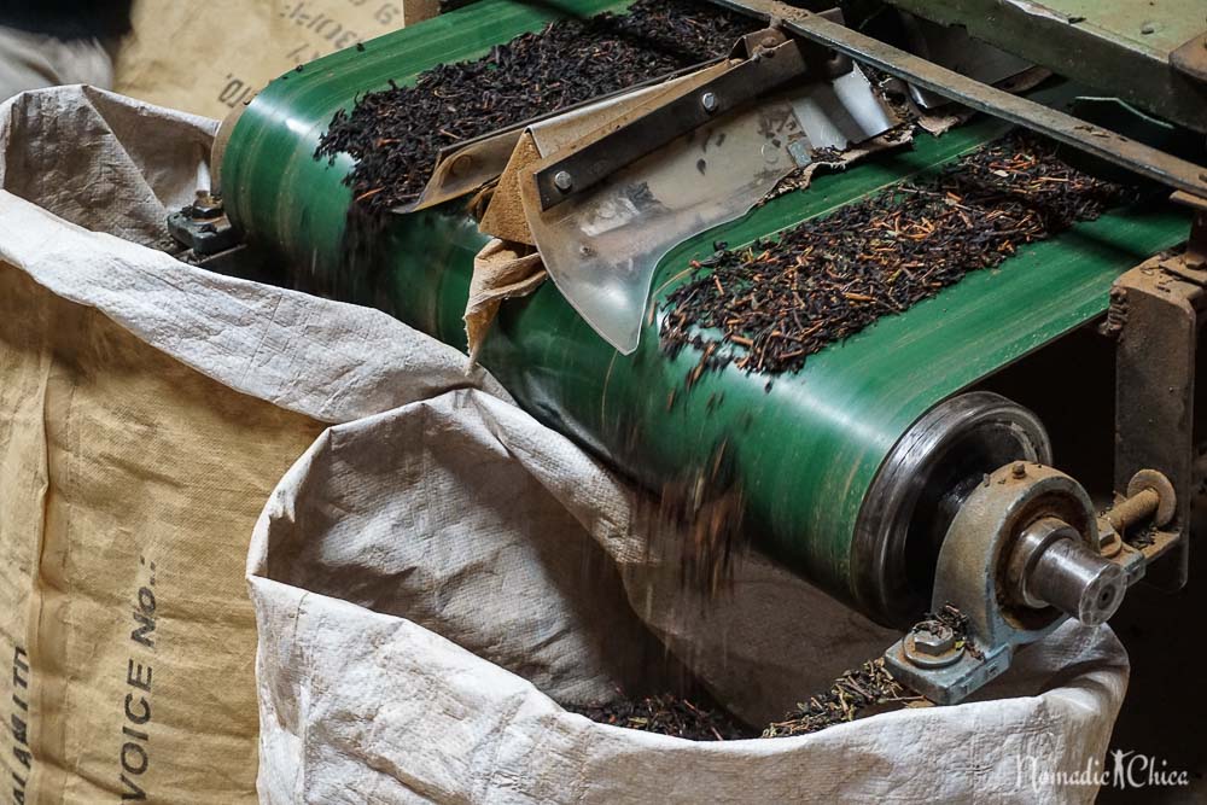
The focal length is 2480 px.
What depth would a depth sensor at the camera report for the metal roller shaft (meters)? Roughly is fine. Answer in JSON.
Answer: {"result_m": 1.5}
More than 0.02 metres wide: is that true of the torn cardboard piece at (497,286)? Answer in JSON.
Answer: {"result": true}
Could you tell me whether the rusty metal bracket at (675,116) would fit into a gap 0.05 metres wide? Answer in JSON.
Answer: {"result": true}
